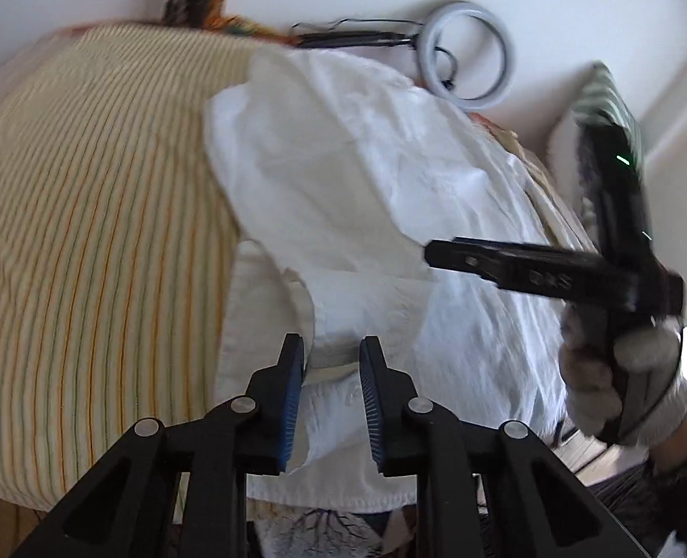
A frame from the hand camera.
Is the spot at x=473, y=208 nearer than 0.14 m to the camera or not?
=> no
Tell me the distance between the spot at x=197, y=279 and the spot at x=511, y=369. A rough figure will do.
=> Looks like 0.25 m.
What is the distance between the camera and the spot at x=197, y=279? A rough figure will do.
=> Its depth is about 0.16 m.
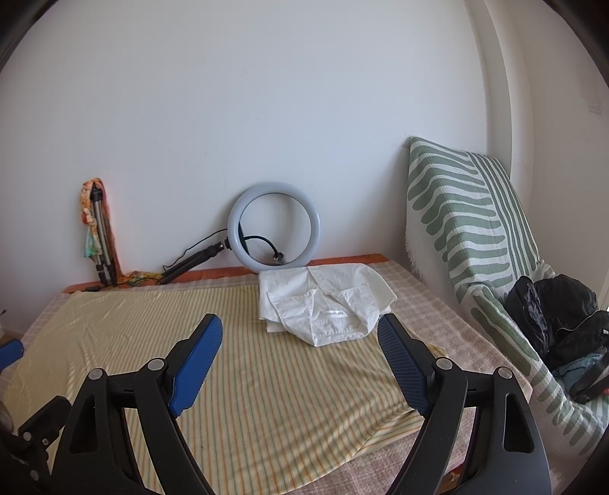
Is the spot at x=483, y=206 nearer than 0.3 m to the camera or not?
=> no
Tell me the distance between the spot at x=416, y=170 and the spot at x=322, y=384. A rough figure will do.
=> Looks like 0.63 m.
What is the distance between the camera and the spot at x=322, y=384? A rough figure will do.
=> Its depth is about 0.30 m.
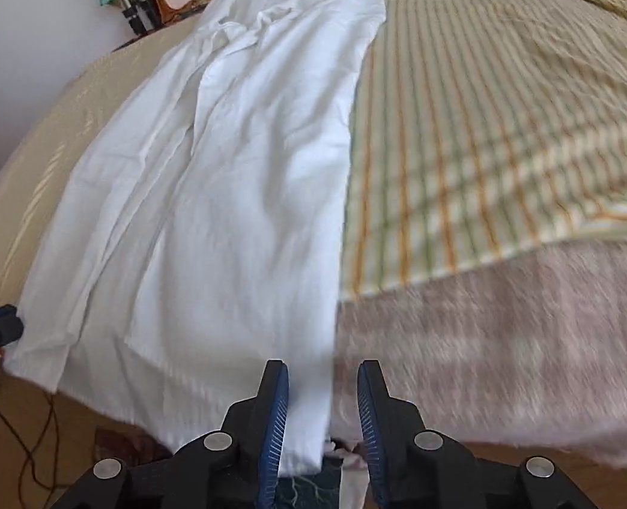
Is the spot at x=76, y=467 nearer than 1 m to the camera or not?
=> yes
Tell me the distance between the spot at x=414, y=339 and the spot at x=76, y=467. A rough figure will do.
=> Looks like 0.79 m.
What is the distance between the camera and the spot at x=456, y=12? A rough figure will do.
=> Its depth is about 0.26 m.
